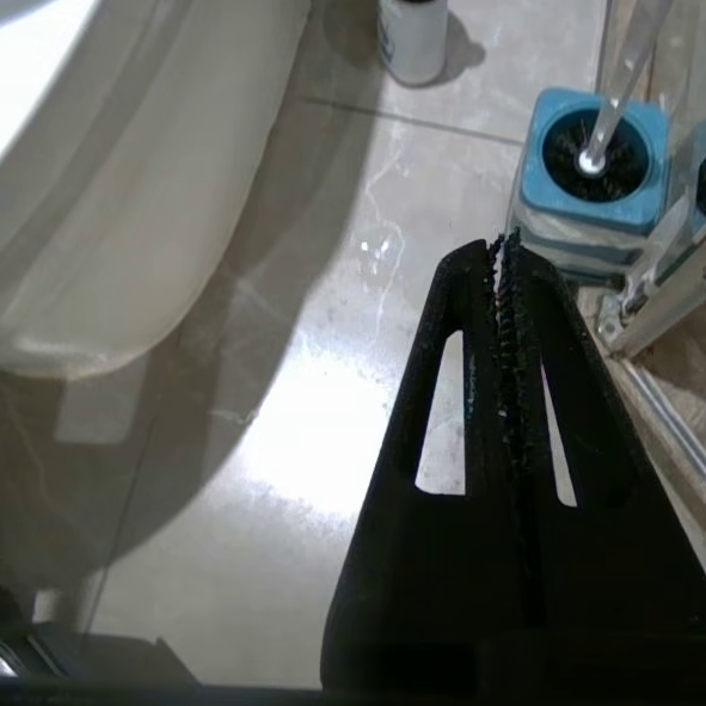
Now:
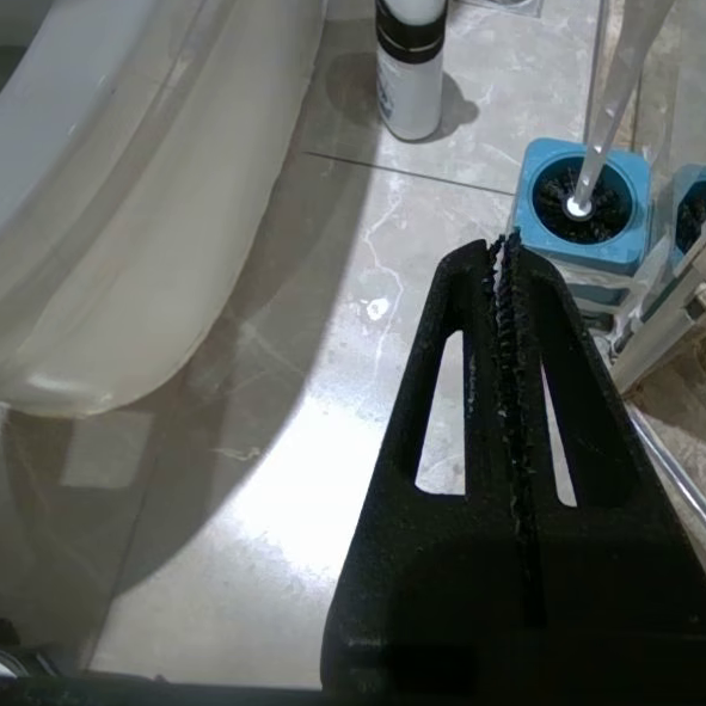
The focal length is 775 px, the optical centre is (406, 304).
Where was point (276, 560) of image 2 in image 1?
[276, 523]
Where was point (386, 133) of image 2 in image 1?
[388, 77]
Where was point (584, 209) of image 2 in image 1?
[598, 165]
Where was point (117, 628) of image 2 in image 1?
[117, 591]
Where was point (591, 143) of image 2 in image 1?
[607, 95]
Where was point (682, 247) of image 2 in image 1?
[704, 211]
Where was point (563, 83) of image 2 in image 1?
[575, 22]
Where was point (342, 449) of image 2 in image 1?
[342, 411]
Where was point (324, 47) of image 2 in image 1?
out of view
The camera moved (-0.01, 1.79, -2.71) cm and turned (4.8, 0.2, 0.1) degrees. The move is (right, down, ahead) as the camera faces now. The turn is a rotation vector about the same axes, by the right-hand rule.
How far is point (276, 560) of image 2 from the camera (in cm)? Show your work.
Match in image 1: (276, 523)
Lens distortion: small
With the camera's turn undone = (276, 523) rotated by (-4.8, -0.2, -0.1) degrees = (270, 595)
Shift in y = 595 - 560 = 35 px
Pixels from centre = 595 - 304 = 291 px
Depth = (focal length · move down - pixels from centre · move ahead) / shift = (775 · 1.79 - 291 · (-2.71)) / 35 = (1387.25 - (-788.61)) / 35 = 2175.86 / 35 = 62.2 cm
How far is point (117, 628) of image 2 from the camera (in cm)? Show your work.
Match in image 1: (117, 591)
Lens distortion: small
With the camera's turn undone = (117, 591) rotated by (-4.8, -0.2, -0.1) degrees = (104, 668)
Shift in y = 668 - 628 = 40 px
Pixels from centre = 668 - 304 = 364 px
Depth = (focal length · move down - pixels from centre · move ahead) / shift = (775 · 1.79 - 364 · (-2.71)) / 40 = (1387.25 - (-986.44)) / 40 = 2373.69 / 40 = 59.3 cm
